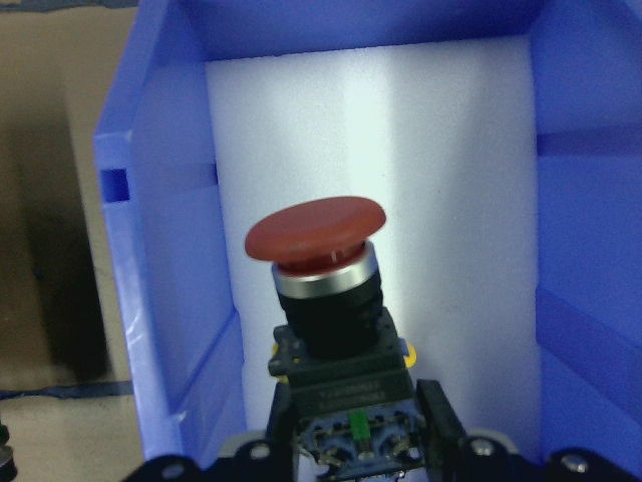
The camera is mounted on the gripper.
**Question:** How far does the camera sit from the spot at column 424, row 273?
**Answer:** 266 mm

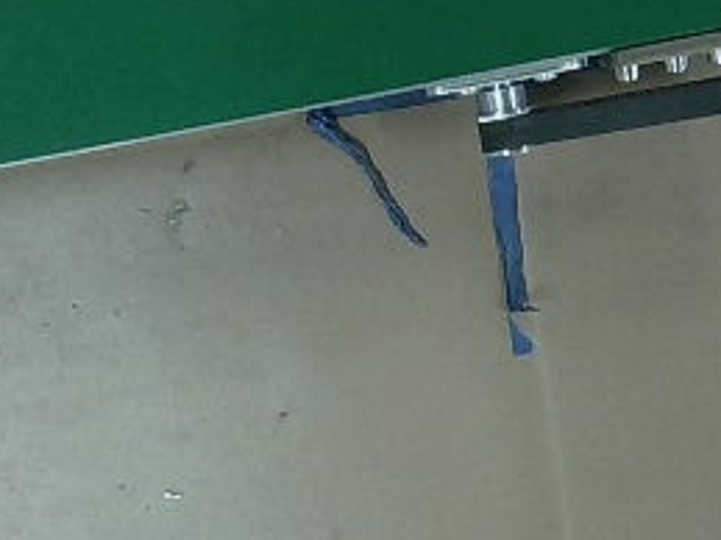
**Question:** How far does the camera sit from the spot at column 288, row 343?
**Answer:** 481 mm

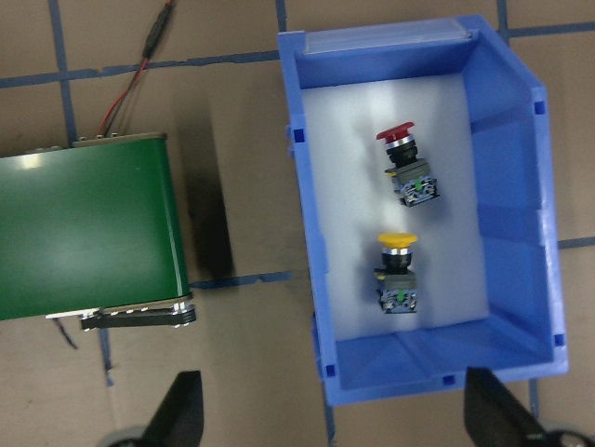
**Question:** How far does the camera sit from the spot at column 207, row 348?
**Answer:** 484 mm

